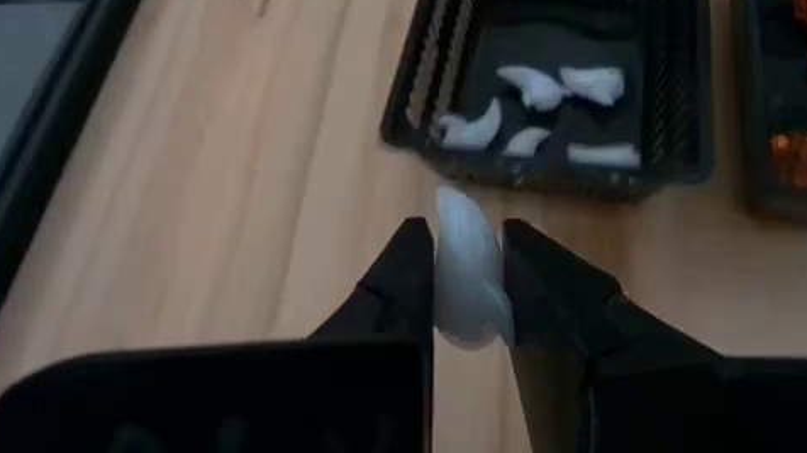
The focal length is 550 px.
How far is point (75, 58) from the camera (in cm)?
29.4
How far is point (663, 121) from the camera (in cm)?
22.0
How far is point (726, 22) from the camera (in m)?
0.262
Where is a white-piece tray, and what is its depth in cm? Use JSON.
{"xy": [563, 22], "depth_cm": 27.5}
